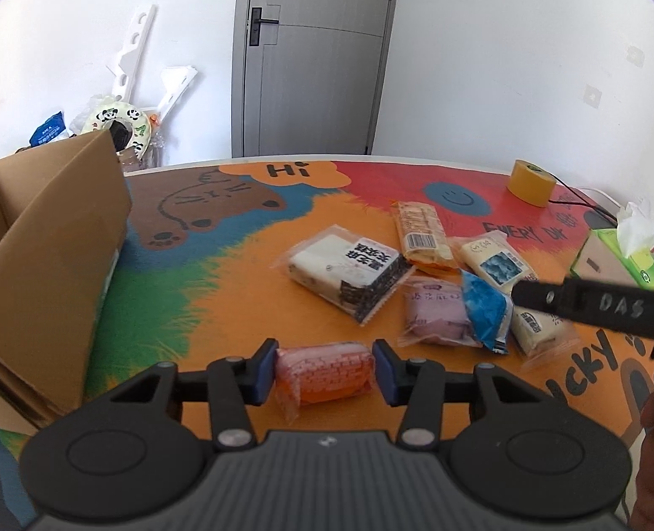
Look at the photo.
Pixel (97, 200) closer than pixel (493, 40)? -> Yes.
I'm wondering how far pixel (327, 298) is from pixel (454, 43). (in m) -> About 1.307 m.
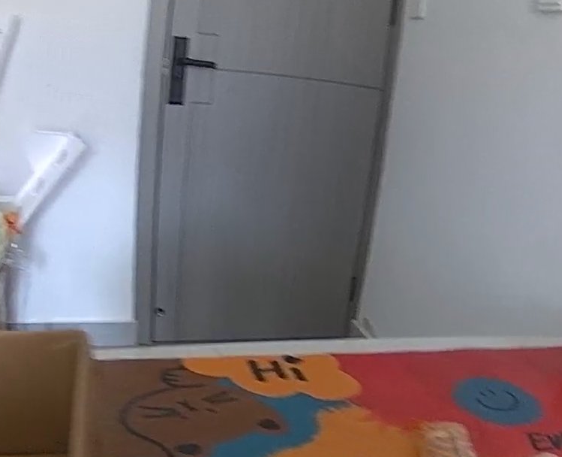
Pixel (374, 40) closer than pixel (535, 30)? -> No.
I'm wondering how far pixel (374, 40) is from pixel (226, 284). (in m) -> About 1.037 m.
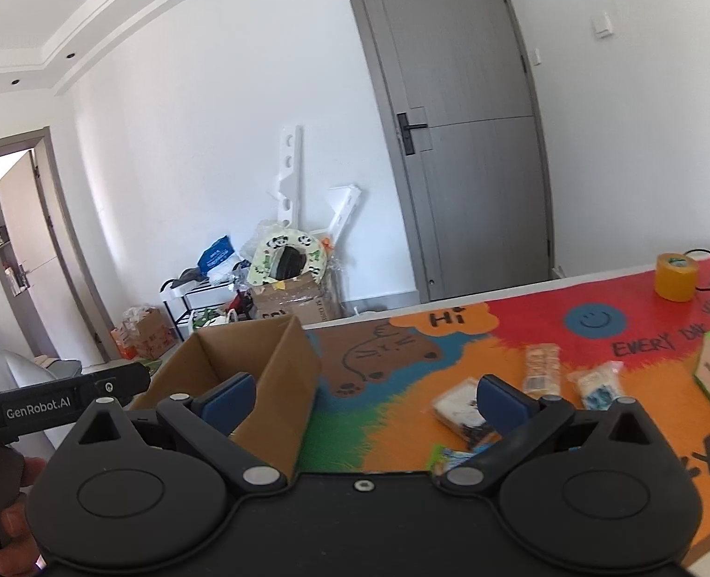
Pixel (421, 288) closer than pixel (312, 125)? -> No.
I'm wondering how far pixel (312, 125) is from pixel (324, 2). (in m) -> About 0.752 m.
